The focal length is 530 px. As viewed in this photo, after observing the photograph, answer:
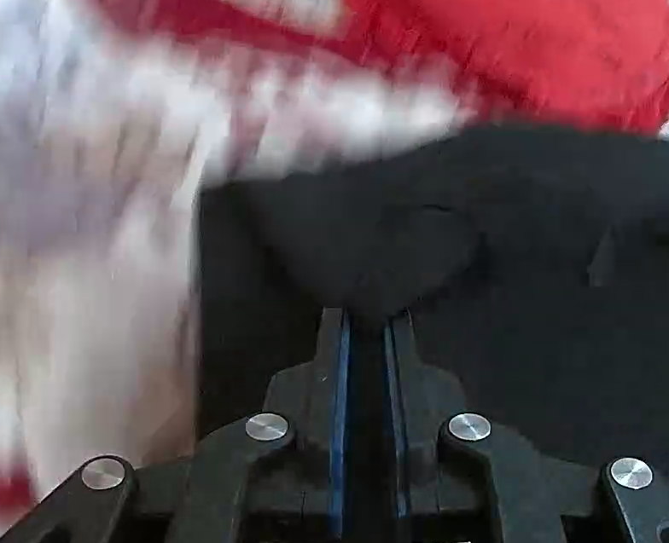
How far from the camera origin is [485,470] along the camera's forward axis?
0.07m

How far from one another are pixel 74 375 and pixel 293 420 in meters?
0.13

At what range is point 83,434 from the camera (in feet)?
0.56

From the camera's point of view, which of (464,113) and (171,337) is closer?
(171,337)

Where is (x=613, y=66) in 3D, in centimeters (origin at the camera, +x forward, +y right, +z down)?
(40.6, 25.6, -18.3)

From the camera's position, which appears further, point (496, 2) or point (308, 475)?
point (496, 2)

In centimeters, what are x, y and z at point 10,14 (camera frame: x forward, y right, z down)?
(24.0, -19.5, -14.4)

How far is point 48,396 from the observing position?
0.17 m

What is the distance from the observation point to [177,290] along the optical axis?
20.7 cm

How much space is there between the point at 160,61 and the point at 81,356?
226 millimetres

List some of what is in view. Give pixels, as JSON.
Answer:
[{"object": "black pants", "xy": [583, 258]}]

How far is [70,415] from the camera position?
171mm

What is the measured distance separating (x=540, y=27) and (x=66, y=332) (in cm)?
41.1

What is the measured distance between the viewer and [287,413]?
0.277ft

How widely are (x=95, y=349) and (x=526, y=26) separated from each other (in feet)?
1.30

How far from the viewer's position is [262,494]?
0.07 metres

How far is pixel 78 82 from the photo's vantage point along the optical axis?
0.942 ft

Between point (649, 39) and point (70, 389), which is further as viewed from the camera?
point (649, 39)
